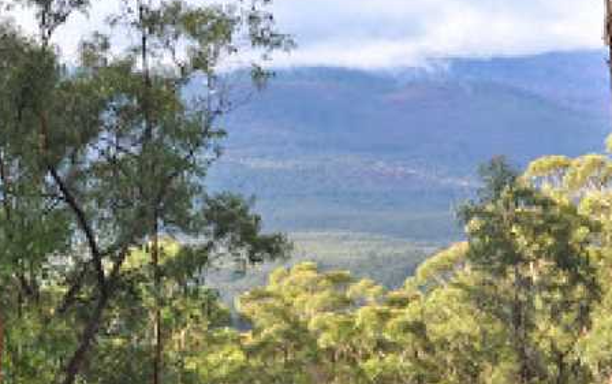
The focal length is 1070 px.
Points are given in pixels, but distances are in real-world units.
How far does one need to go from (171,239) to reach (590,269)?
16.4m

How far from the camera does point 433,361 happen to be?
44.2 metres

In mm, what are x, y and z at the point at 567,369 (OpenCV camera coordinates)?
(8420, 5751, 35433)

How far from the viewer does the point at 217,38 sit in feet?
66.2

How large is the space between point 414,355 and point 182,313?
84.9 feet

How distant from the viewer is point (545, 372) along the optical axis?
3409 cm

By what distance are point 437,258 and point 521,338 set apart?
1909 centimetres

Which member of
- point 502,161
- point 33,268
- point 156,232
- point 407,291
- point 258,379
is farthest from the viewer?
point 407,291

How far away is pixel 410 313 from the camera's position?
45290mm

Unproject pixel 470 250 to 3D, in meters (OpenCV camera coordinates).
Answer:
(4.60, 1.65, 30.53)

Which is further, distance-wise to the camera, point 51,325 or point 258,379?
point 258,379

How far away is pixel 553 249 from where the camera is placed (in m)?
30.3

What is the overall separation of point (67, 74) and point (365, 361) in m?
29.1

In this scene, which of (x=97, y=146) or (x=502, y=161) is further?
(x=502, y=161)

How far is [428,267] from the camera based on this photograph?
168 ft

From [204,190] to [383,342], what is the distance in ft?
97.9

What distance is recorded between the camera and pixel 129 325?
20.1 m

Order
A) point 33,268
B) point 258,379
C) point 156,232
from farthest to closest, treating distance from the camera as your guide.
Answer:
1. point 258,379
2. point 156,232
3. point 33,268

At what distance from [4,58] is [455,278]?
20738 millimetres

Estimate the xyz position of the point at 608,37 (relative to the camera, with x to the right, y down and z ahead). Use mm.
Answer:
(1763, -904, 6444)

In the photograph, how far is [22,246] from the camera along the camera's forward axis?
14785mm

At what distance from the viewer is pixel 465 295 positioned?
34534 mm

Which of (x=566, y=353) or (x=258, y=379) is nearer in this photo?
(x=566, y=353)
